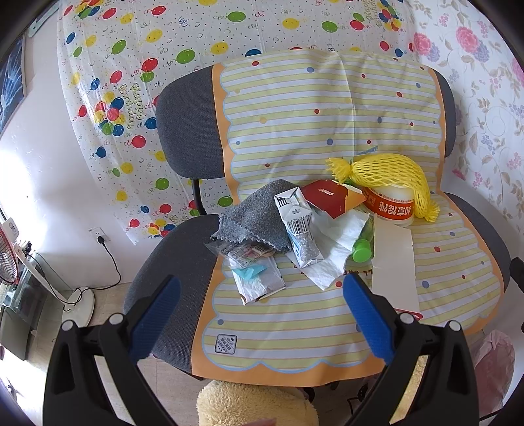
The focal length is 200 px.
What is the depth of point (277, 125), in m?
0.380
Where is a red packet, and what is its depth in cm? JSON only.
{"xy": [327, 194], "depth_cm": 34.4}
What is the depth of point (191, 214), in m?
0.721
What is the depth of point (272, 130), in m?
0.387
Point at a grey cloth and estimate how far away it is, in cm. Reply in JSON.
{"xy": [258, 215], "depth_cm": 36.0}
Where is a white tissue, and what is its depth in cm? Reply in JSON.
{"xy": [333, 248], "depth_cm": 29.2}
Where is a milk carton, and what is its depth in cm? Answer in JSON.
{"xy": [300, 227], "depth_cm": 25.1}
